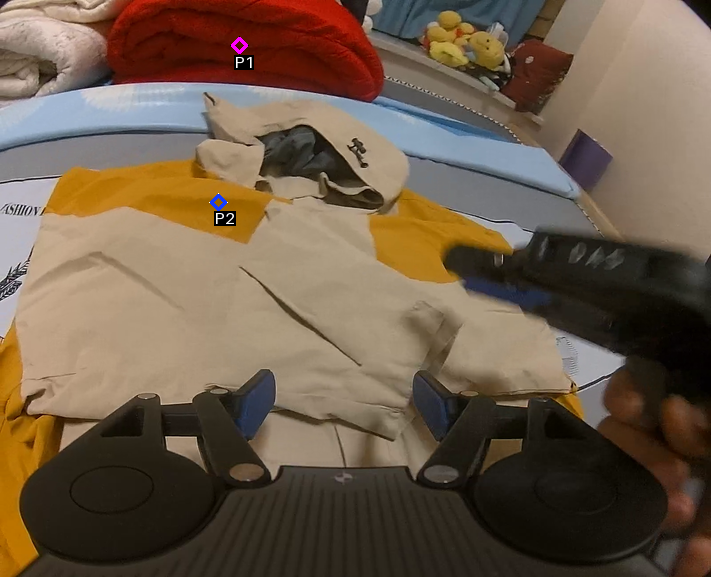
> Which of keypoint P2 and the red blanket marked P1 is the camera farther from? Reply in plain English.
I think the red blanket marked P1.
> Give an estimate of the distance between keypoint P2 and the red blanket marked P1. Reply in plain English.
Approximately 0.403 m.
